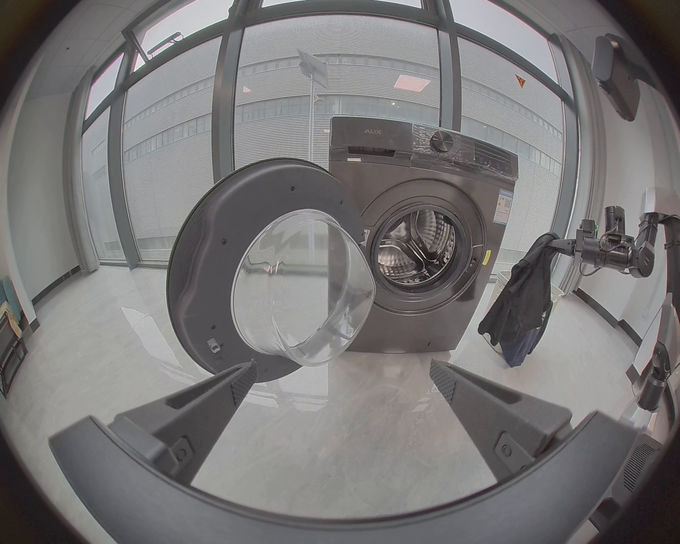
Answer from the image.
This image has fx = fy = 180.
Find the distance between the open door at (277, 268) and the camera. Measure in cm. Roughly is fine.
26 centimeters
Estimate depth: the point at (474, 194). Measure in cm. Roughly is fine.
44 centimeters
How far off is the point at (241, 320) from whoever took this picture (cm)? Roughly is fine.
25 centimeters
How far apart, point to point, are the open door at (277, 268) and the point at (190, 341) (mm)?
166 millimeters
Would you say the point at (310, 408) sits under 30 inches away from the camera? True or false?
true
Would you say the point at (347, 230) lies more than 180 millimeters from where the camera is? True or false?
true
